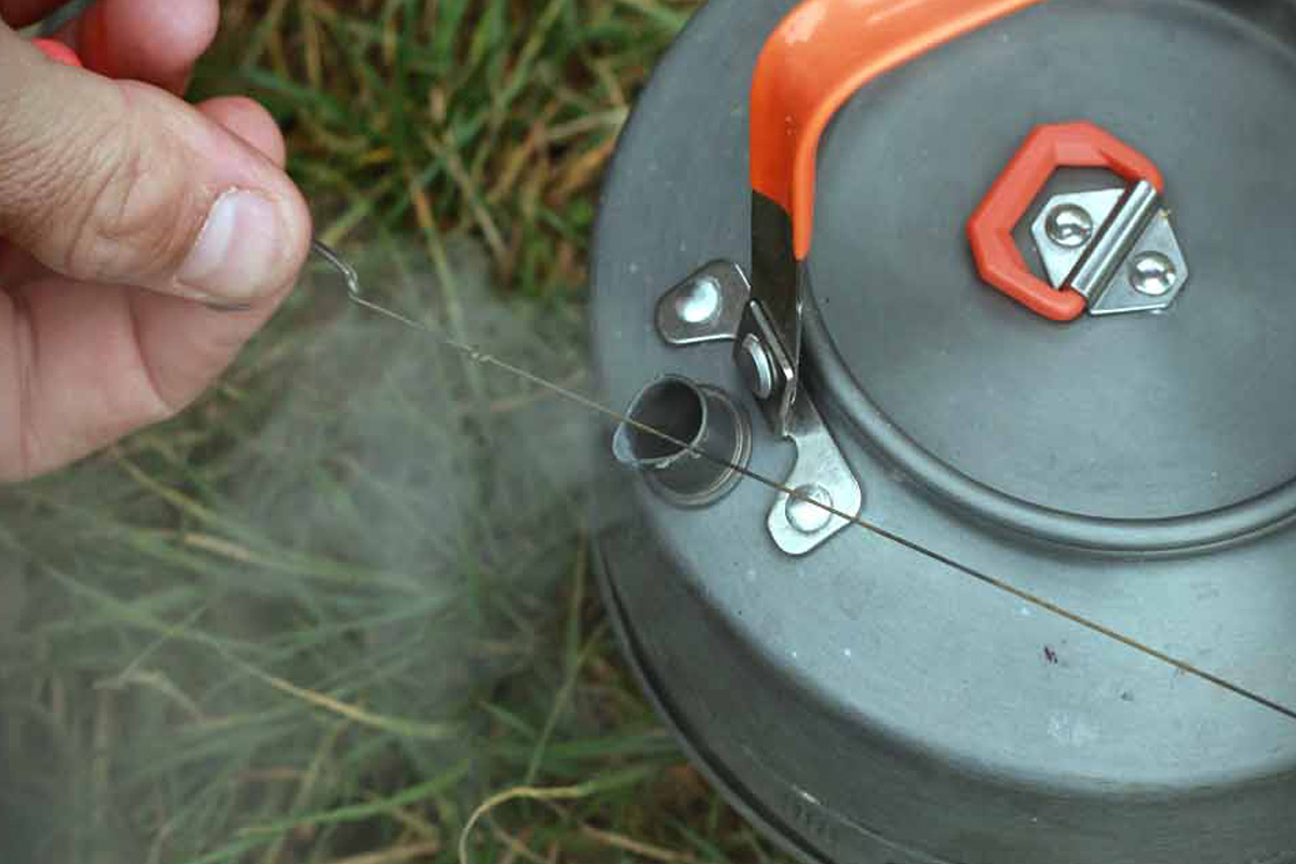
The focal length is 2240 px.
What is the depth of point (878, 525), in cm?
32.2
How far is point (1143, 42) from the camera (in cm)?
34.2
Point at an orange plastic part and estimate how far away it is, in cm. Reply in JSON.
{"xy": [1025, 190], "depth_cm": 32.9}
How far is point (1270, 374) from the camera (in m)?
0.32
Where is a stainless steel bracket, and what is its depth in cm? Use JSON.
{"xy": [773, 394], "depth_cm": 31.7}
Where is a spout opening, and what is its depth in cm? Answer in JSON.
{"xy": [662, 423], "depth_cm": 32.2}
